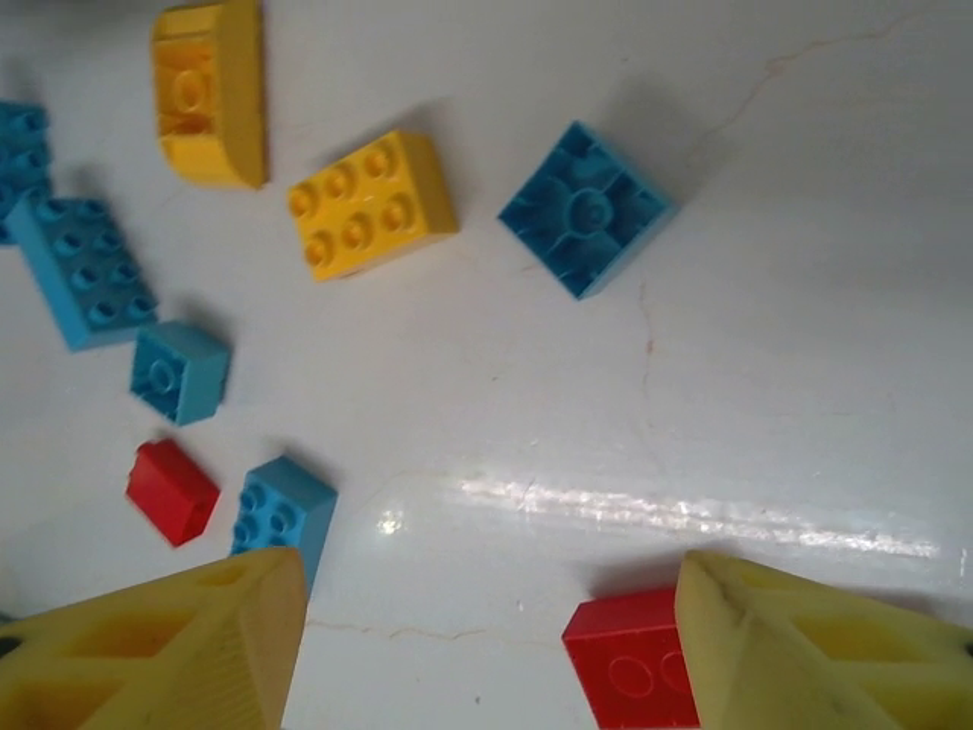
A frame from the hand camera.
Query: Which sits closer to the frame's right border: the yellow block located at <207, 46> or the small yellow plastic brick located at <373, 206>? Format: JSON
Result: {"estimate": "the small yellow plastic brick"}
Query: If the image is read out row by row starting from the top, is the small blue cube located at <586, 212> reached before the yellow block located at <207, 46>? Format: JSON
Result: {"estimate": "no"}
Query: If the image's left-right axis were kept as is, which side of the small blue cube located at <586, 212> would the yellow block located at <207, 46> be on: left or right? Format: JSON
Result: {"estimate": "left"}
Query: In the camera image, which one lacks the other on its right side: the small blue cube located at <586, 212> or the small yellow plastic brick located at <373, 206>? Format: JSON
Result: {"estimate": "the small blue cube"}
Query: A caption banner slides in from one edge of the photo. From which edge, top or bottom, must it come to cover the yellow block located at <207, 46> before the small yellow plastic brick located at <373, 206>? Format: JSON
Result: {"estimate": "top"}
